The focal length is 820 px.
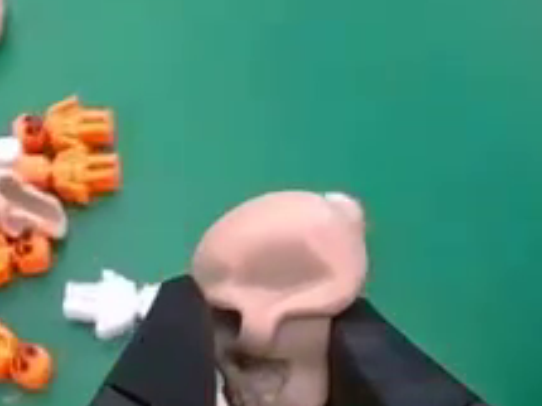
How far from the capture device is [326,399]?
9.4 centimetres

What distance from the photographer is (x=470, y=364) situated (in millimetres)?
260

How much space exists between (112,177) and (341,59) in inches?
4.07

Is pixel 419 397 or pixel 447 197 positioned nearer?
pixel 419 397

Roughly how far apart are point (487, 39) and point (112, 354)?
191mm

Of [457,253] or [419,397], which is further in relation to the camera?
[457,253]

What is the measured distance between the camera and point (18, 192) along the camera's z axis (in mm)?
260

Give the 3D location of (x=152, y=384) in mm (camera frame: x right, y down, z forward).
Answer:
(-11, 17, 77)

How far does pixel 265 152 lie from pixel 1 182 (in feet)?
0.304

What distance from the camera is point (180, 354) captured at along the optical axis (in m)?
0.085

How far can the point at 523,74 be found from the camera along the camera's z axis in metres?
0.322

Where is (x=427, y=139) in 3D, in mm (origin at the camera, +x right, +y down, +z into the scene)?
(55, -23, 302)

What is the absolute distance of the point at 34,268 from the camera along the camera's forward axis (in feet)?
0.844

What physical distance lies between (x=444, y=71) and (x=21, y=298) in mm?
178

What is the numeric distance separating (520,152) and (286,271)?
0.715 feet

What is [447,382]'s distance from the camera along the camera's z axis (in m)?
0.080

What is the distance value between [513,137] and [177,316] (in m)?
0.235

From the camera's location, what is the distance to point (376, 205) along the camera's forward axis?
286 mm

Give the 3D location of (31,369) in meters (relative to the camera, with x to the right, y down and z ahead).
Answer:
(-0.071, 0.049, 0.237)

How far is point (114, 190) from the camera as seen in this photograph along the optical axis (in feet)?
0.917
